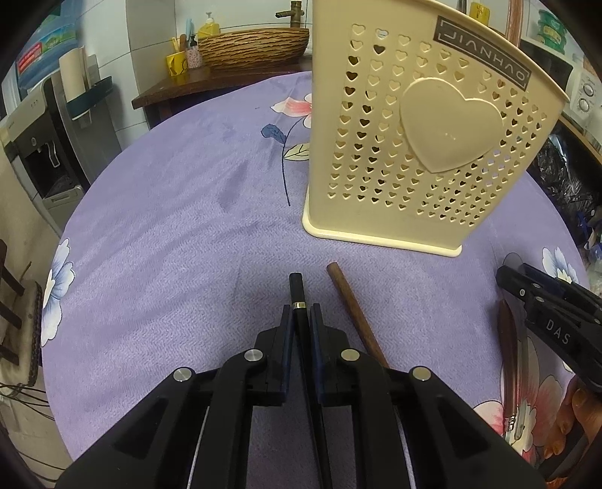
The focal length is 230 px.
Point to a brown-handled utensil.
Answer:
(506, 350)

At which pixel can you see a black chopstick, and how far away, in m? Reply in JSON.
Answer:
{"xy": [297, 290], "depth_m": 0.132}

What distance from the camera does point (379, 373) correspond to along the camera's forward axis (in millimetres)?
65

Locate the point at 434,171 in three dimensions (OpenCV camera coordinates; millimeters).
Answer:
(70, -43, 102)

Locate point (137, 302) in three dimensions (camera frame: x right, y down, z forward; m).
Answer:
(-0.111, 0.034, 0.125)

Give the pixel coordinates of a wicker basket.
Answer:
(252, 47)

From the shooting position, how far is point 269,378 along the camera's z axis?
6.7 centimetres

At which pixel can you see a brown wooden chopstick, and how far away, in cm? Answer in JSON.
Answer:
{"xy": [348, 301], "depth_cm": 13.0}

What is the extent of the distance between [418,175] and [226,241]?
0.128m

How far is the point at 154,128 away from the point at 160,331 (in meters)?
0.322

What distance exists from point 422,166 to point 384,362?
10.7 cm

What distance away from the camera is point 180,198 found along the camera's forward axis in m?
0.178

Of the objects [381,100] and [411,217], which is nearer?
[381,100]

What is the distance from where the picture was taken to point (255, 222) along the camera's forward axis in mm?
165

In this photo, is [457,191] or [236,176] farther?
[236,176]

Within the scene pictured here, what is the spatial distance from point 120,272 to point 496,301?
29.9cm

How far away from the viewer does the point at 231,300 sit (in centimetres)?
13.2

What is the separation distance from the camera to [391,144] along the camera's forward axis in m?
0.096

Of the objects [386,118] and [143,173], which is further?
[143,173]

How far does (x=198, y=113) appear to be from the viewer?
0.943 feet

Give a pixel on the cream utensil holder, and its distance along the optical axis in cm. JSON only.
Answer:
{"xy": [414, 151], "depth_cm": 9.5}

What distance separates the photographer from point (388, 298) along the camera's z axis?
0.138m
